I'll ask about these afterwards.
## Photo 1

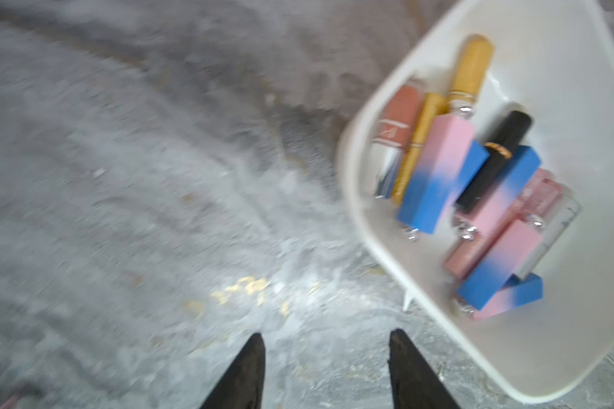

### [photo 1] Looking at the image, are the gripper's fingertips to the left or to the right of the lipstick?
Left

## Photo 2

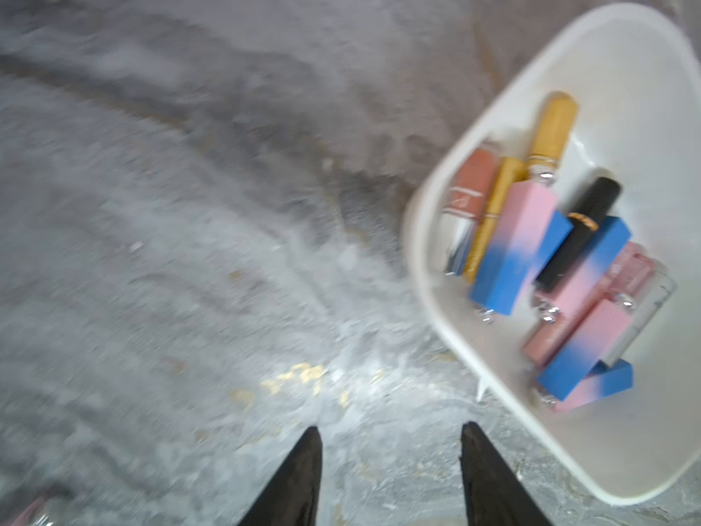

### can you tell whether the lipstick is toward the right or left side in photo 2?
Right

